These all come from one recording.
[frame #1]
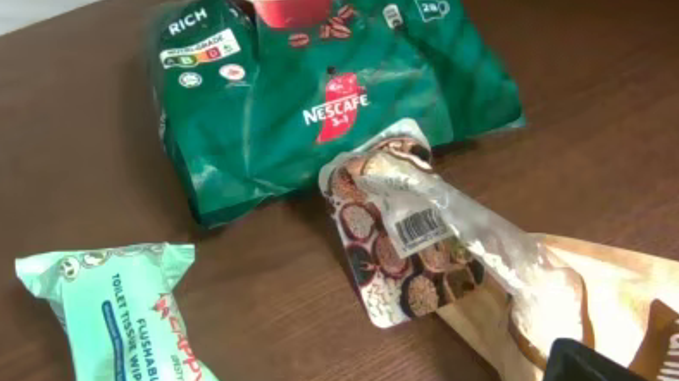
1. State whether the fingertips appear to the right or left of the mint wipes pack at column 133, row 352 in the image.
Right.
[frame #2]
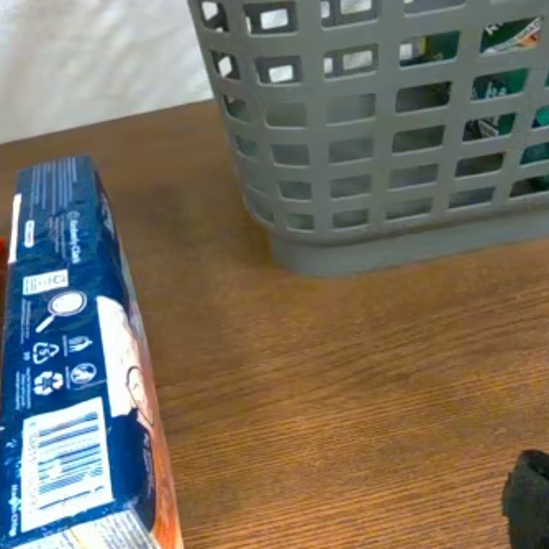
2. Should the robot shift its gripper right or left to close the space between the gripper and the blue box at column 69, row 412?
Left.
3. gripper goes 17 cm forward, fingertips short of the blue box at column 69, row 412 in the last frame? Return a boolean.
False
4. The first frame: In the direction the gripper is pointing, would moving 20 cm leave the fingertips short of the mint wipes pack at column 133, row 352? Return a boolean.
False
